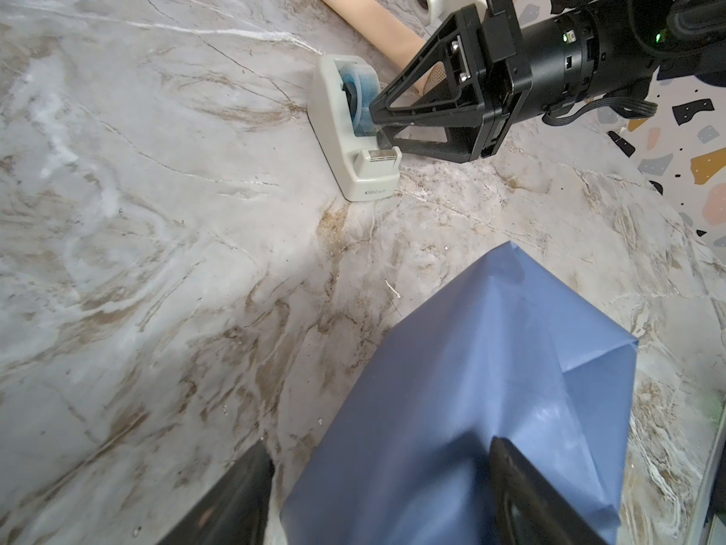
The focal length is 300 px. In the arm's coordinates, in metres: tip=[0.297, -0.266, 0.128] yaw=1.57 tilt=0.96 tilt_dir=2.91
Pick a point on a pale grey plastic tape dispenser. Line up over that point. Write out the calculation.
Pale grey plastic tape dispenser: at (352, 156)
Going straight down, the gripper lands at: (378, 464)
Offset right in the picture ≈ 0.005 m (as if seen from straight overhead; perspective puts the point's pixel left of the landing spot)
Offset up in the picture ≈ 0.214 m
Picture right, in the arm's axes = (cos(yaw), sin(yaw)) = (cos(1.57), sin(1.57)) = (0.001, 1.000)
Picture up, in the arm's axes = (-sin(yaw), cos(yaw)) = (-1.000, 0.001)
Move = offset right × picture right + offset up × picture up = 0.005 × (0.001, 1.000) + 0.214 × (-1.000, 0.001) = (-0.214, 0.005) m
Target = tip + move = (0.297, -0.266) + (-0.214, 0.005) = (0.083, -0.261) m
Distance to move = √((-0.214)² + 0.005²) = 0.214 m
Lined up before moving (within 0.02 m)? 0.214 ≥ 0.02, so no
